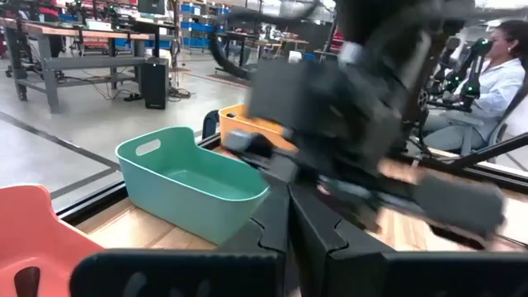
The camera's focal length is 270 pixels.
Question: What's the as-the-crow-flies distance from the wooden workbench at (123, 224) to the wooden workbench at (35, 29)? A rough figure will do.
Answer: 324 cm.

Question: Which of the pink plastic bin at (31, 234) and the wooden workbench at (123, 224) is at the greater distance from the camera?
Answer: The wooden workbench.

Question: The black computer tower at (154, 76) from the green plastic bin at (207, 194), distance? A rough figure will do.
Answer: 354 cm.

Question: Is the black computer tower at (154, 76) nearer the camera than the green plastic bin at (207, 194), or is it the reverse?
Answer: The green plastic bin.

